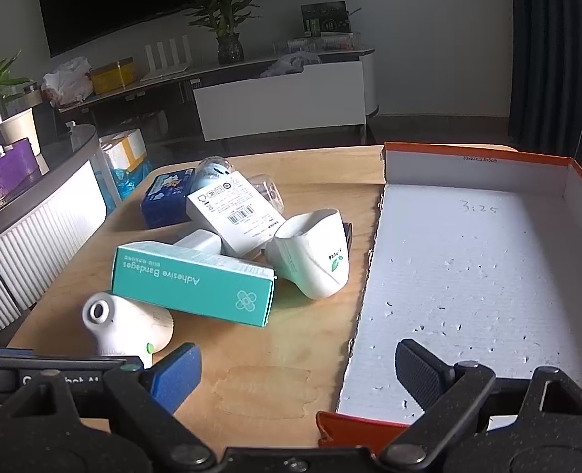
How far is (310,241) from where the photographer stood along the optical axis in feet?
0.795

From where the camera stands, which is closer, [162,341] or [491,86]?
[162,341]

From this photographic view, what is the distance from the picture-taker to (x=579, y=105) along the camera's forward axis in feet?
2.935

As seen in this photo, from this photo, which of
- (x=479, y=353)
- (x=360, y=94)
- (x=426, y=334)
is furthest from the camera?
(x=360, y=94)

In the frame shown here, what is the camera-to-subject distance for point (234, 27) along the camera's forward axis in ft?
4.283

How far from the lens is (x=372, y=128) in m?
1.680

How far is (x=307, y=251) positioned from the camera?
245 millimetres

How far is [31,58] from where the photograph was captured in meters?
1.514

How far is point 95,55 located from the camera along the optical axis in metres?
1.531

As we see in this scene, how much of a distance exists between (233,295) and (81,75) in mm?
1722

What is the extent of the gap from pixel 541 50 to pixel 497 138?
52.0cm

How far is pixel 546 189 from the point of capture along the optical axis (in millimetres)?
344

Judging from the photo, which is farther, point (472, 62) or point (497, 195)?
point (472, 62)

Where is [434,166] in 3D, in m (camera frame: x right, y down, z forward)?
(0.158, -0.079, 0.384)

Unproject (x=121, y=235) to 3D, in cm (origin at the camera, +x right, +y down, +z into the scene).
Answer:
(-20.1, -0.3, 40.8)

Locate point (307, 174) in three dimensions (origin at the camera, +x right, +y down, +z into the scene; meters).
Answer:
(0.020, -0.079, 0.469)

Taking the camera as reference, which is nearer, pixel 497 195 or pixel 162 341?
pixel 162 341

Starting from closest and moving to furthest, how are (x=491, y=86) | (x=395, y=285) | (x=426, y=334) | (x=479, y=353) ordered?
(x=479, y=353) → (x=426, y=334) → (x=395, y=285) → (x=491, y=86)

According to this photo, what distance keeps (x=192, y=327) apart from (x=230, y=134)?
45.09 inches

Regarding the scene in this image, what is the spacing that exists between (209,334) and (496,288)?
0.218 m

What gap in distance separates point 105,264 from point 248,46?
144.5 cm

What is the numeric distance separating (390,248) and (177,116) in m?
1.547

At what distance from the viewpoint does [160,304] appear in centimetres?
20.7
